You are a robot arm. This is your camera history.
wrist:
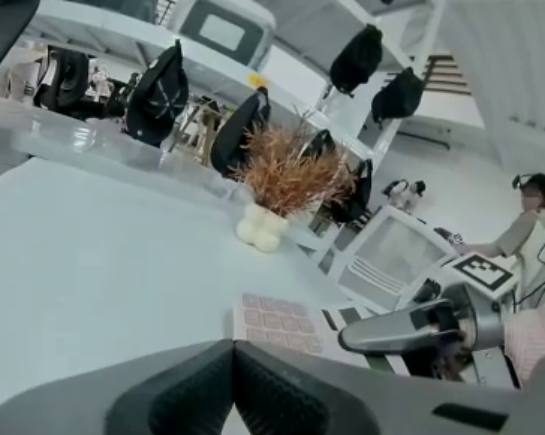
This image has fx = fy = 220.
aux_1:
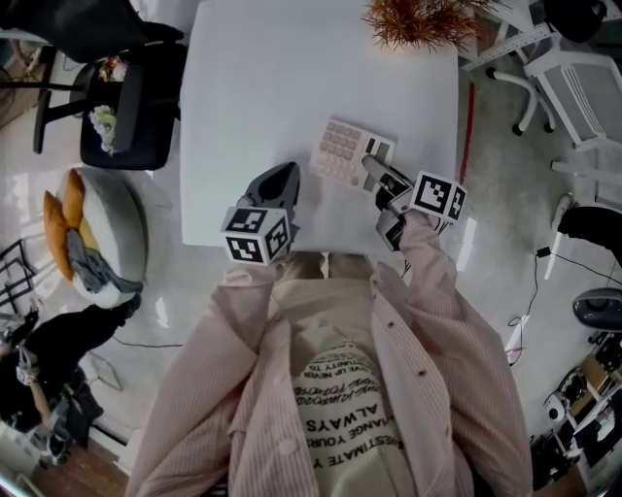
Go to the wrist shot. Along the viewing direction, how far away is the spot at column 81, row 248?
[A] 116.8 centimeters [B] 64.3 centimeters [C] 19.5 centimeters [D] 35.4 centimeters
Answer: C
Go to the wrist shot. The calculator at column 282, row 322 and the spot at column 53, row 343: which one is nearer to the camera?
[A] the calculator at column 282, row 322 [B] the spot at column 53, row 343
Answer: B
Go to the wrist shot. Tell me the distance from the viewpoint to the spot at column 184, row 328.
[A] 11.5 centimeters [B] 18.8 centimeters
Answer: B
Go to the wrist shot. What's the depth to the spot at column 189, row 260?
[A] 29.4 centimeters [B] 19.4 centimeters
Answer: A
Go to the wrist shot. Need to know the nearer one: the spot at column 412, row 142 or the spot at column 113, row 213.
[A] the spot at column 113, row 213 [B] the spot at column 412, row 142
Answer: A
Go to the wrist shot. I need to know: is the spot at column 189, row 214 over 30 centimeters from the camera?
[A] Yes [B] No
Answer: A
